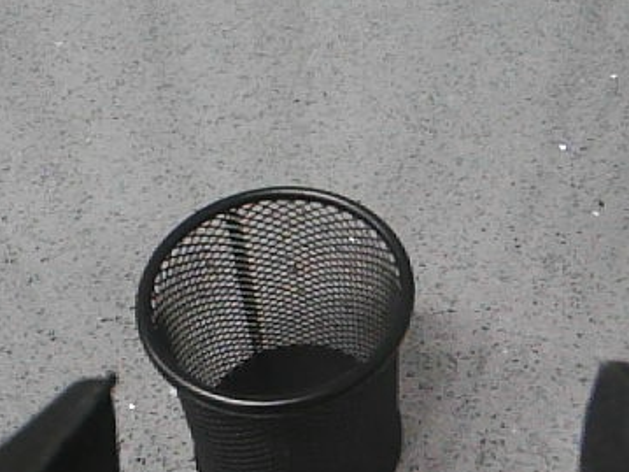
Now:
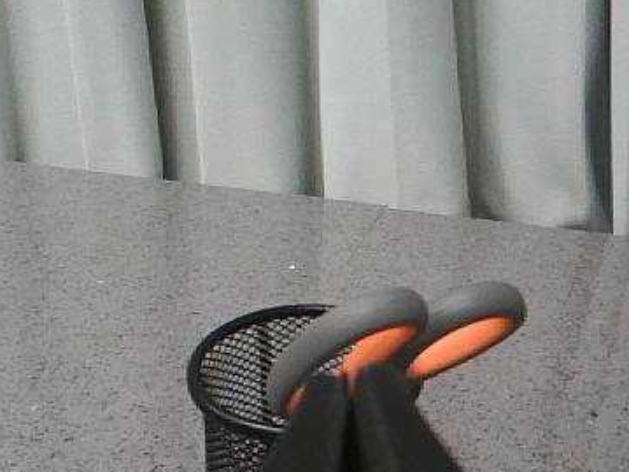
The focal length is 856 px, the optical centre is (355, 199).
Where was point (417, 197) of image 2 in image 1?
out of view
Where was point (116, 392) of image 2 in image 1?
[89, 196]
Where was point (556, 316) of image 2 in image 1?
[567, 71]
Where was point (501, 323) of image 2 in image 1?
moved
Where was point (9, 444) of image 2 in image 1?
out of view
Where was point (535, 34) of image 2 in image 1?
out of view
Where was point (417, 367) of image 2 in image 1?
moved
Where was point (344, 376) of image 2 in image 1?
on the gripper
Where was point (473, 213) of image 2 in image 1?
out of view
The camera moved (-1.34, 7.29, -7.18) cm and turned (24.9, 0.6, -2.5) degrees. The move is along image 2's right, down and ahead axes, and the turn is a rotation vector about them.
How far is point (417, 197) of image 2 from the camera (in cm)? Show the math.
In image 1: out of view, so can't triangulate
Estimated depth ≈ 72.5 cm
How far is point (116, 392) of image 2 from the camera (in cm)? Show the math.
In image 1: (89, 196)
Lens distortion: small
Corrected for the turn = (89, 196) rotated by (-24.9, -0.6, 2.5) degrees = (44, 579)
Parallax in y = 579 - 392 = 187 px
Pixels from centre = 579 - 199 = 380 px
Depth = (focal length * move down - pixels from centre * move ahead) / parallax = (856 * 7.29 - 380 * (-7.18)) / 187 = (6240.24 - (-2728.4)) / 187 = 8968.64 / 187 = 48.0 cm
